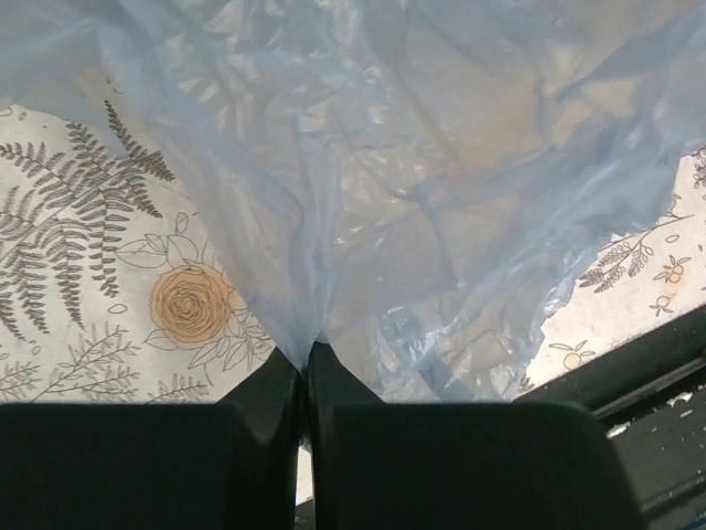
### Guess how far the spot at pixel 195,328 is from the lens.
A: 105mm
B: 1042mm
C: 225mm
D: 485mm
C: 225mm

### If I'm looking through this camera, how far away is the spot at pixel 7,35?
A: 396mm
B: 204mm
B: 204mm

### How far off is the spot at pixel 675,96 from whoever took this picture?
A: 52mm
B: 143mm
C: 236mm
D: 87mm
C: 236mm

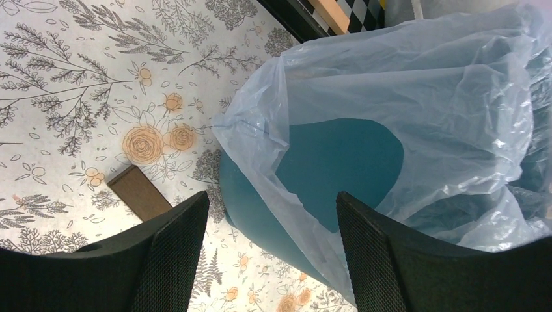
### Guess how far the spot at pixel 449,101 is from the lens.
A: 195mm
B: 129mm
B: 129mm

### If I'm looking through this camera, how far away is the spot at pixel 291,15?
A: 171mm
B: 374mm
C: 818mm
D: 78mm
B: 374mm

### How far off is the spot at pixel 347,226 from whoever took this picture?
A: 129mm
B: 230mm
A: 129mm

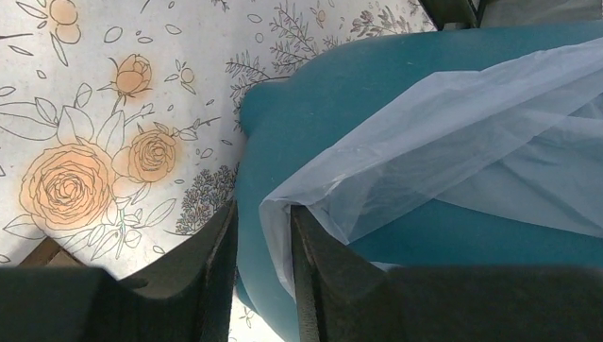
### Guess how far the spot at pixel 399,74 is from the lens.
A: 60mm
B: 175mm
C: 122mm
D: 86mm
B: 175mm

### If I'm looking through this camera, how far away is the spot at pixel 352,268?
A: 86mm
B: 273mm
C: 153mm
A: 86mm

### How far off is the spot at pixel 318,182 from whoever took this picture?
A: 224mm
B: 136mm
C: 83mm
D: 369mm
B: 136mm

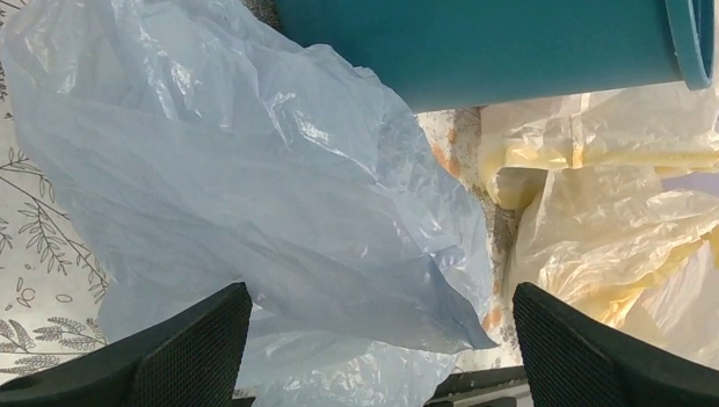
### Guess how far the spot at pixel 531,200 is from the lens.
A: 688mm
B: 324mm
C: 152mm
A: 688mm

### If I'm looking through this camera, how far away is the spot at pixel 1,189?
A: 469mm
B: 253mm
B: 253mm

### How far off is the spot at pixel 507,190 from whoever took this picture?
A: 673mm
B: 1115mm
A: 673mm

